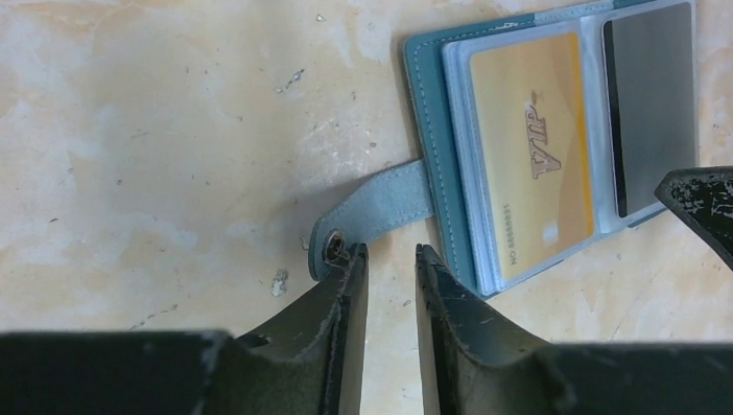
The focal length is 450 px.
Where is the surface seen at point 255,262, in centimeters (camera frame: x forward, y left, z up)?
(14.5, 3.5, -1.7)

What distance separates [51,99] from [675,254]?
276mm

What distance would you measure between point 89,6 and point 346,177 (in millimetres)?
84

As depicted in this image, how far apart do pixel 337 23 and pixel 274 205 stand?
2.40 inches

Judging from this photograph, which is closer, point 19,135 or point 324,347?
point 324,347

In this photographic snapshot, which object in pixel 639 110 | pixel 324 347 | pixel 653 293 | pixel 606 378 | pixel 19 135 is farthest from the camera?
pixel 653 293

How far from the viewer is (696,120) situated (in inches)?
8.26

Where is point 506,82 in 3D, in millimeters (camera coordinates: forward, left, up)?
(156, -50, 44)

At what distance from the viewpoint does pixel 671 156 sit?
0.204 metres

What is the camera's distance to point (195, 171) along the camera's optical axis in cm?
13.4

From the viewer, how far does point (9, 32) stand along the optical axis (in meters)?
0.112

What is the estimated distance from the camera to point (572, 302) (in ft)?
0.675

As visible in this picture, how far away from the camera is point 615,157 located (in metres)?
0.188

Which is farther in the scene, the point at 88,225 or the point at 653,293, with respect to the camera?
the point at 653,293

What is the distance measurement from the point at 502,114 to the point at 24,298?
6.06 inches

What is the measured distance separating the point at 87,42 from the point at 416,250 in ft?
0.368

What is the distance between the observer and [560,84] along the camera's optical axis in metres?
0.167

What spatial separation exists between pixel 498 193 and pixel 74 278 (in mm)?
135

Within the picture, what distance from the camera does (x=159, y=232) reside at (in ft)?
0.435

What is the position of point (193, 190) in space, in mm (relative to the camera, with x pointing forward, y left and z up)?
(134, 50, 5)

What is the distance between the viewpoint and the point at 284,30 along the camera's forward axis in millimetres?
136

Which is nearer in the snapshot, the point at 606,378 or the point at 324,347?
the point at 606,378

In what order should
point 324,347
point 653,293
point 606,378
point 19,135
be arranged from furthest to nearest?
point 653,293 → point 19,135 → point 324,347 → point 606,378
